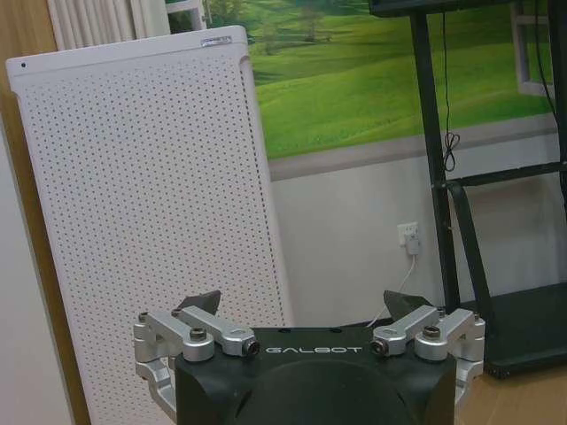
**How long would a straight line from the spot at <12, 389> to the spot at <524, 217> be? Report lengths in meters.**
Roughly 1.807 m.

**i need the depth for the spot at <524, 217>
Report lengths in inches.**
Depth: 55.5 in.

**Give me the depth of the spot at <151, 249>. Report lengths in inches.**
Maybe 33.1 in.

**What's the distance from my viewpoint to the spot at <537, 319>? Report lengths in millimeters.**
Somewhere near 1166 mm.

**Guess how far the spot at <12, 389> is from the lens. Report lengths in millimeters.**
Looks like 891 mm.

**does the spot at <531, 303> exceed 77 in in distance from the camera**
No.

